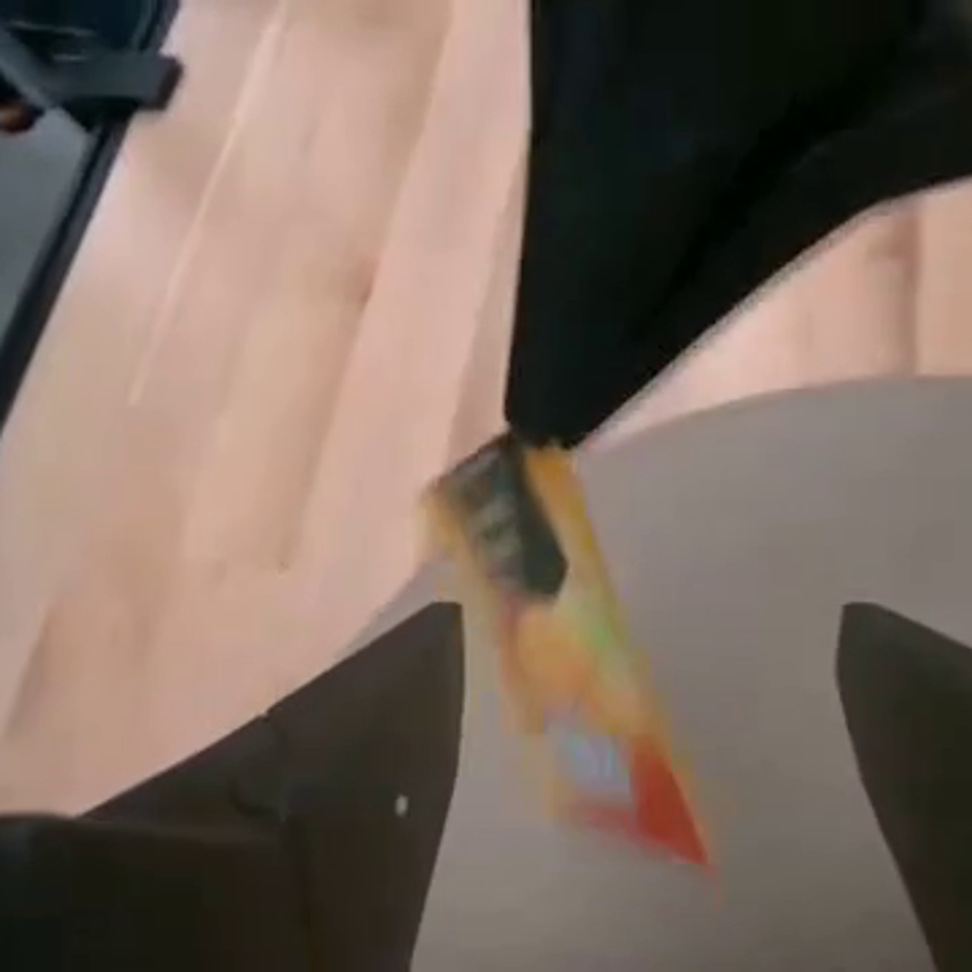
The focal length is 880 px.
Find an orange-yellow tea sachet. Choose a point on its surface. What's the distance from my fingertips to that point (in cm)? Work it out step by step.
Where the fingertips would meet: at (663, 641), depth ≈ 10.9 cm
Orange-yellow tea sachet: at (565, 657), depth ≈ 13.9 cm
Ahead = object depth - fingertip depth = 13.9 - 10.9 = 3.0 cm
Right of the fingertips ≈ -1.3 cm
Down from the fingertips ≈ 0.8 cm
Total distance = √(ahead² + right² + down²) = √(3.0² + (-1.3)² + 0.8²) = 3.4 cm
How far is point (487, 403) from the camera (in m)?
0.284
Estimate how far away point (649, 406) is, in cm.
26.7
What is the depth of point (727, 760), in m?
0.224
